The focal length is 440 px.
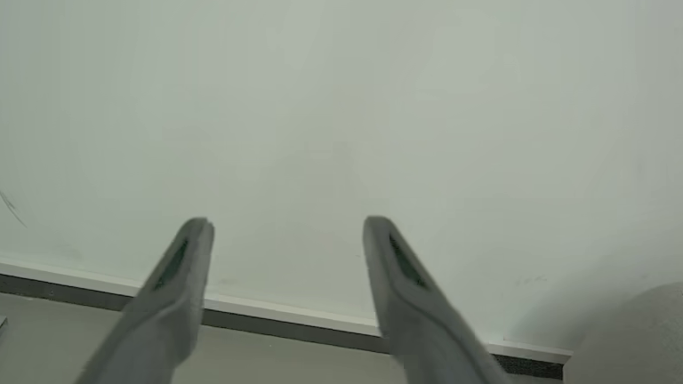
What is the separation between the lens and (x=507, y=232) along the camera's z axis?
2.365ft

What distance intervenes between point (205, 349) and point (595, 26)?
730 mm

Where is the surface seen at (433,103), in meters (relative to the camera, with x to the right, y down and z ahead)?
(0.120, -0.119, 0.603)

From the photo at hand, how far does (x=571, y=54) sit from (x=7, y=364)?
88.7 cm

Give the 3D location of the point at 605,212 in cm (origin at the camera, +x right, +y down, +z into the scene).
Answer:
(40.2, 3.1, 72.3)

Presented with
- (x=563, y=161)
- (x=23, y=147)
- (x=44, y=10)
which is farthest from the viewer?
(x=563, y=161)

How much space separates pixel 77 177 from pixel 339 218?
1.296 feet

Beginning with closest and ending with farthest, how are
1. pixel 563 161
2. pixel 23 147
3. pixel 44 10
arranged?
1. pixel 44 10
2. pixel 23 147
3. pixel 563 161

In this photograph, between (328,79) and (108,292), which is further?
(108,292)

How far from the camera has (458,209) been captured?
689 millimetres

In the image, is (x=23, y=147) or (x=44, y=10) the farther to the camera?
(x=23, y=147)

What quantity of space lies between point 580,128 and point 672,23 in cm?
16.1

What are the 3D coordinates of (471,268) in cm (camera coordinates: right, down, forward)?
(21.0, 12.5, 74.7)

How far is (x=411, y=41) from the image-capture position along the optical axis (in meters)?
0.561

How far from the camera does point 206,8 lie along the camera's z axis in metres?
0.508

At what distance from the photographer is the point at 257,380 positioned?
26.78 inches

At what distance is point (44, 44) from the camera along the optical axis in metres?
0.497

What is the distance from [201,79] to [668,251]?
78.9 centimetres

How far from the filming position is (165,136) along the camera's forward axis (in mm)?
574

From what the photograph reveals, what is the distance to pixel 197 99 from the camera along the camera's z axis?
21.91 inches

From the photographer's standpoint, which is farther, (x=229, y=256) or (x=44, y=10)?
(x=229, y=256)

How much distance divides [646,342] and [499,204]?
25.5cm

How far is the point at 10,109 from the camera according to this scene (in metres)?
0.526
